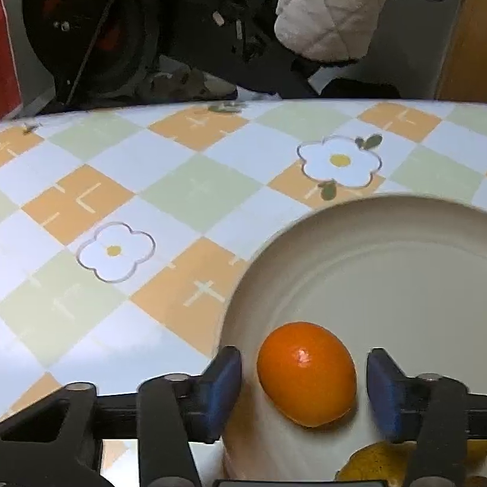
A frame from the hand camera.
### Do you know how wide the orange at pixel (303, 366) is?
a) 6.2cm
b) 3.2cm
b)

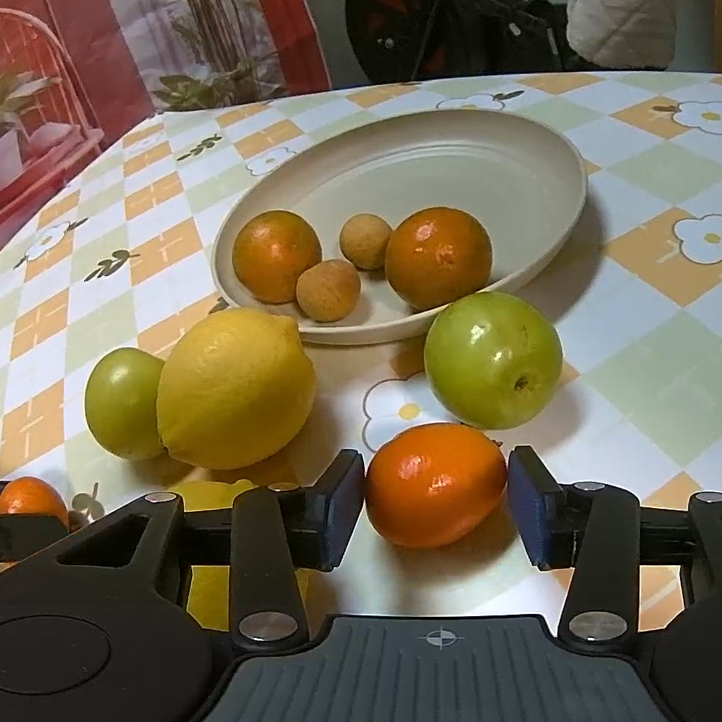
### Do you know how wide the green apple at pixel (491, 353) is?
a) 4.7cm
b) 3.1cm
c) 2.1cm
a)

